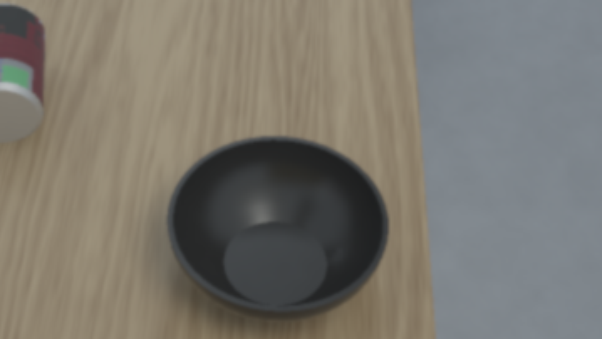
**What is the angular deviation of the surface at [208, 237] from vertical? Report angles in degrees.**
48°

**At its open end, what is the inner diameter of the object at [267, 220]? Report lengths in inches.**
6 inches

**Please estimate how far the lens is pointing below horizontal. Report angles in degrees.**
49°

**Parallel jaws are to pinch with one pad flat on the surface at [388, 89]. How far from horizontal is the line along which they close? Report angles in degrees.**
90°

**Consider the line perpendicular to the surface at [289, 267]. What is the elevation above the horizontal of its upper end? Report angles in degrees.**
90°

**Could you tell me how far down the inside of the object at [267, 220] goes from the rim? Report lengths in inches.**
2 inches

